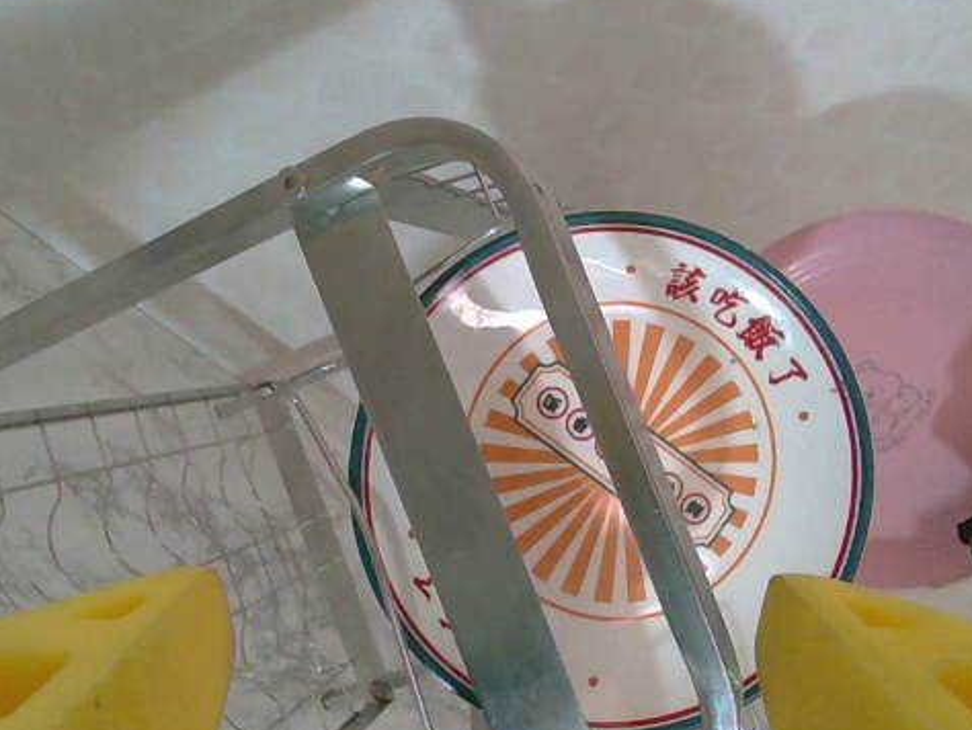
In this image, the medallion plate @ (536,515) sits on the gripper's right.
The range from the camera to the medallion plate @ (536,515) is 28.2 centimetres.
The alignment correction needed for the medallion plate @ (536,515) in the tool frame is 1.3 centimetres to the right and 11.2 centimetres down.
